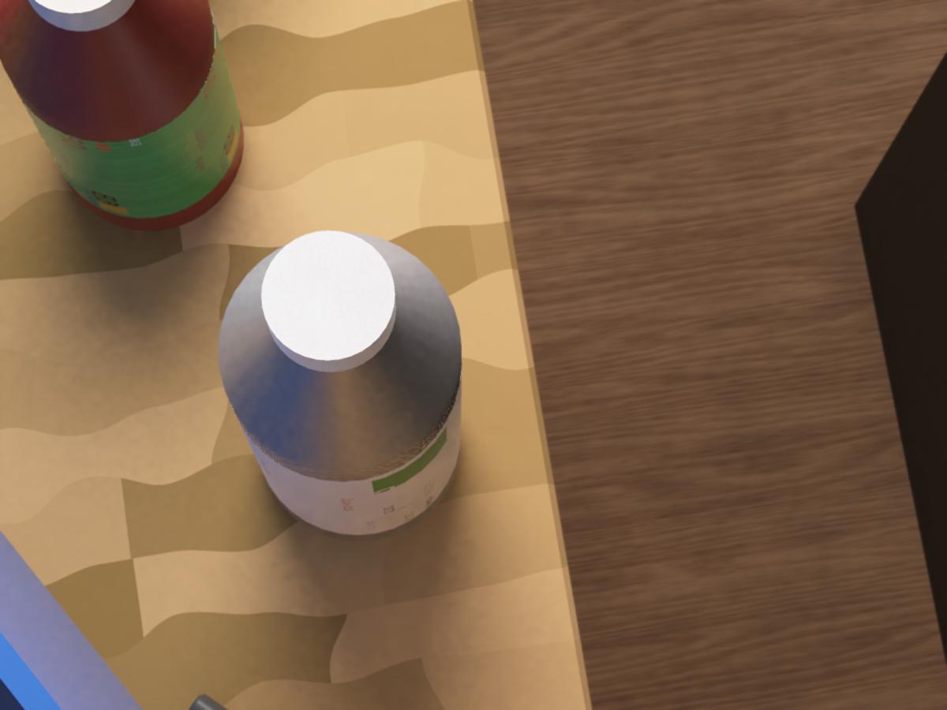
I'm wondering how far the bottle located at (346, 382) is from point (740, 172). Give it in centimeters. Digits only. 113.3
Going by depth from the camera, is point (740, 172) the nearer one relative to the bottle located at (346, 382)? No
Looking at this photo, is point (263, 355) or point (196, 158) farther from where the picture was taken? point (196, 158)
